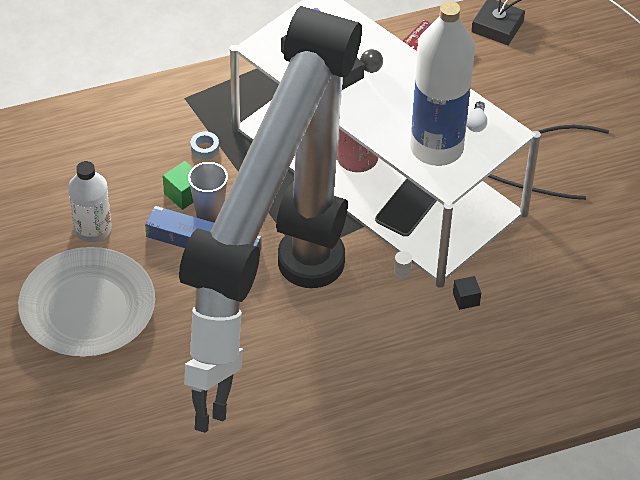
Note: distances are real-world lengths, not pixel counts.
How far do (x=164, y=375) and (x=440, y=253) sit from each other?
48.9 cm

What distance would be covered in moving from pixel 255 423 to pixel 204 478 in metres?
0.13

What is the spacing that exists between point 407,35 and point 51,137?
27.11 inches

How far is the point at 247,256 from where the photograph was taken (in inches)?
110.14

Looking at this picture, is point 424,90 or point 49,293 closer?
point 424,90

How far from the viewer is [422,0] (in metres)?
4.52

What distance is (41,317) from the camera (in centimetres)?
316.3

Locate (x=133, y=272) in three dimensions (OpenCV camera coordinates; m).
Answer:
(-0.309, 0.054, 3.213)

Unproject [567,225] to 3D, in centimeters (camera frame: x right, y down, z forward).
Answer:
(42.4, -2.5, 331.4)

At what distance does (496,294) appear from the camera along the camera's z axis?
10.559 feet

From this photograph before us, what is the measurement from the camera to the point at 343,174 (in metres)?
3.37

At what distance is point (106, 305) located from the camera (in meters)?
3.19

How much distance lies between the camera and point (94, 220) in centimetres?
323.0

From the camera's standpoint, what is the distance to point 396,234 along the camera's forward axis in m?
3.28

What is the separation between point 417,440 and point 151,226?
592 mm

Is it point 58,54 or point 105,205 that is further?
point 58,54

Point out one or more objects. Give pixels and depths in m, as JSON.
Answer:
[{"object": "cube", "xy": [467, 292], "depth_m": 3.175}, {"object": "bottle", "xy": [89, 204], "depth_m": 3.196}]

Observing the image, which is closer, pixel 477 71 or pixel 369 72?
pixel 369 72
